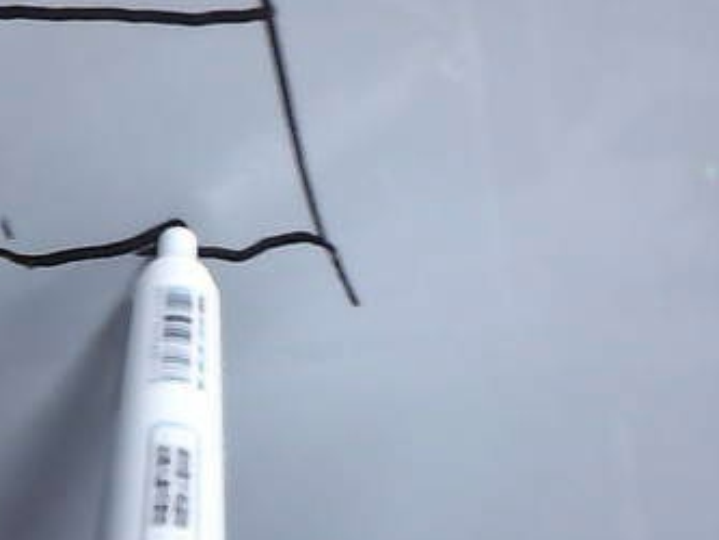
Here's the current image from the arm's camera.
Tell me how far it is between point (635, 521) and point (74, 124). (Unit: millimetres) A rough figure will do. -> around 130 millimeters
Point (26, 536): more than 380 millimeters from the lens or not? Return a boolean. -> false
how far is point (270, 24) from point (391, 206) in real life
(Unit: millimetres) A rough figure will do. -> around 36 millimeters
What depth would a depth sensor at the camera report for point (74, 124) (millimetres)? A rough figure will do. -> around 164 millimeters
Does point (635, 521) lie beyond 100 millimeters of the camera? Return a boolean. -> true
Range to point (132, 186) (millimetres)? A rough figure will do. -> around 168 millimeters
What's the camera's distance to point (270, 24) (millimetres)? A rough figure will do. -> around 155 millimeters
